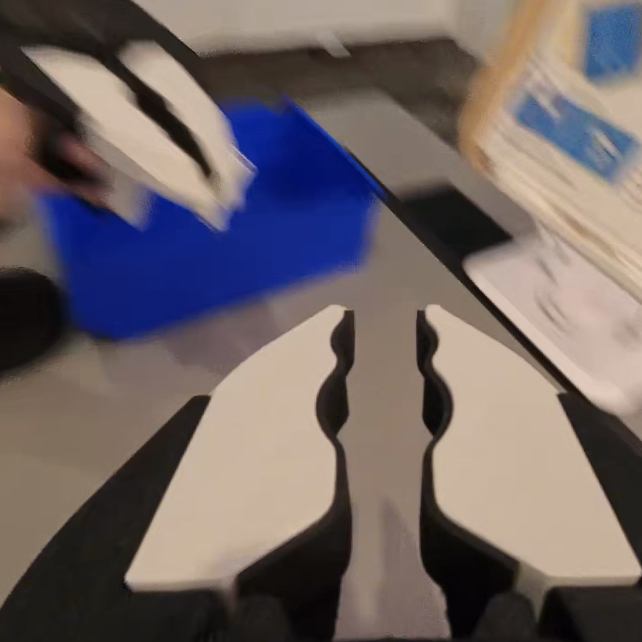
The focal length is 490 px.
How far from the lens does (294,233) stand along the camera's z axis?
18.68 inches

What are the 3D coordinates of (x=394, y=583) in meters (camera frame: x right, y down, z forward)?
(0.056, 0.186, 0.334)

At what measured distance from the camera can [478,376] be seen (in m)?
0.096

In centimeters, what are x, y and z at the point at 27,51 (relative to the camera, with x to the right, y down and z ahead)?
(-12.4, -11.8, 24.3)

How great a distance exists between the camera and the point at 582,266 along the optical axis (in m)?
0.560

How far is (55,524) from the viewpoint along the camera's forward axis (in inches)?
14.68

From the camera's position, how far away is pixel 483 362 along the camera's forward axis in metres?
0.100

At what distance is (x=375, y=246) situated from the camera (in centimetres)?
59.4

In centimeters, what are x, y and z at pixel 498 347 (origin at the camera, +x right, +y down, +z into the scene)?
(4.1, 0.6, 10.5)

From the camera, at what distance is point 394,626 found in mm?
316

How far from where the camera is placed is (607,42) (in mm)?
365

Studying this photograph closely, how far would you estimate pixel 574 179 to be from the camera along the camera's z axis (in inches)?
15.41
